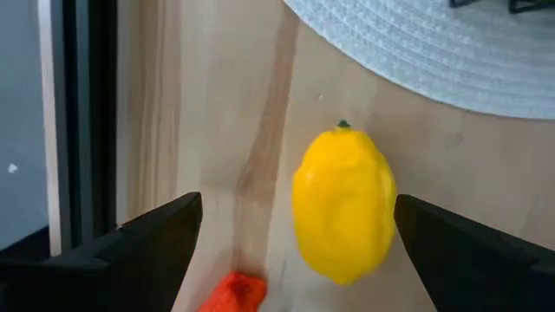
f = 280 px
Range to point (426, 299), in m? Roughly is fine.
0.16
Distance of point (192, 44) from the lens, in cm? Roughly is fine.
14
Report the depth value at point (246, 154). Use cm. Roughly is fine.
15
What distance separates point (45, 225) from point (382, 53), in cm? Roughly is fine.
22
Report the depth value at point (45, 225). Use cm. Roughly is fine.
18
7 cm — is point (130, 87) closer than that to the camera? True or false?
false
